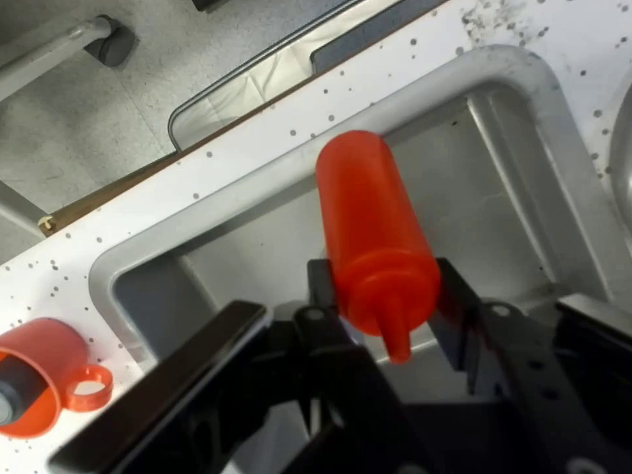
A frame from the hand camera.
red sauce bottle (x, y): (366, 205)
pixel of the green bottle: Not found.
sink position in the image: (464, 191)
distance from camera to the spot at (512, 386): 9.3 centimetres.
